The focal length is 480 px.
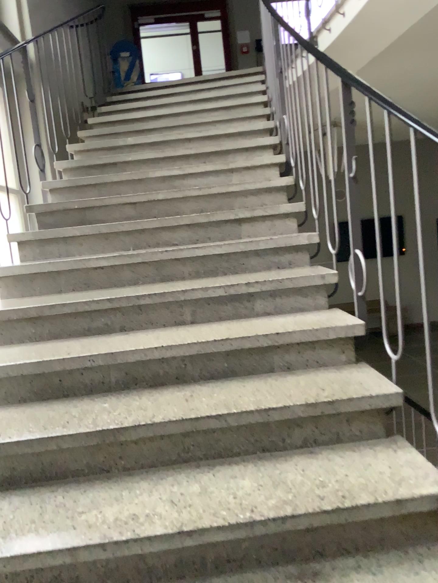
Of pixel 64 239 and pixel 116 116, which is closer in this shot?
pixel 64 239

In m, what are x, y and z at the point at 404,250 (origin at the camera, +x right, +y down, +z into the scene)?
(0.57, -0.11, 1.47)

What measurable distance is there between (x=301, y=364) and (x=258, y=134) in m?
2.32

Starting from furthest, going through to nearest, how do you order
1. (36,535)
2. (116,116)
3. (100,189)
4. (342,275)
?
(116,116), (100,189), (342,275), (36,535)

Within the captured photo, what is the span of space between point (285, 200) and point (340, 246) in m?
0.84

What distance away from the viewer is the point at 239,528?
1.19 metres

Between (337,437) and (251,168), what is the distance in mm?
2017

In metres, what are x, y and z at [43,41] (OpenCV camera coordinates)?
(-1.23, -1.73, 3.41)

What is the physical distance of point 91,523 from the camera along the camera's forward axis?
4.04 feet

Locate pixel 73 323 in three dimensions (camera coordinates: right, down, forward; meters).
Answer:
(-0.62, 0.16, 2.05)

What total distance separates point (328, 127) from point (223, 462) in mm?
1425

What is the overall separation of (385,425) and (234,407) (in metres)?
0.49

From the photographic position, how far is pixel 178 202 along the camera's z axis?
9.43ft

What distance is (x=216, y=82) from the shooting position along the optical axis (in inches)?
193

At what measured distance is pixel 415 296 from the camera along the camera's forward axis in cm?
146

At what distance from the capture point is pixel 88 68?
14.6ft

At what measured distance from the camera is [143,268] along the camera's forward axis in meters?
2.36

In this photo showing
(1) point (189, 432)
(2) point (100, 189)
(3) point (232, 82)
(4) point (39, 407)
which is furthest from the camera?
(3) point (232, 82)

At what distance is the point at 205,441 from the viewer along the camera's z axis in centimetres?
149

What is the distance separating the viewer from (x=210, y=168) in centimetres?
322

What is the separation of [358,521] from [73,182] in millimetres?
2647

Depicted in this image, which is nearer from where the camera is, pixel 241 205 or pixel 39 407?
pixel 39 407

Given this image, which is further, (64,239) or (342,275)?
(64,239)
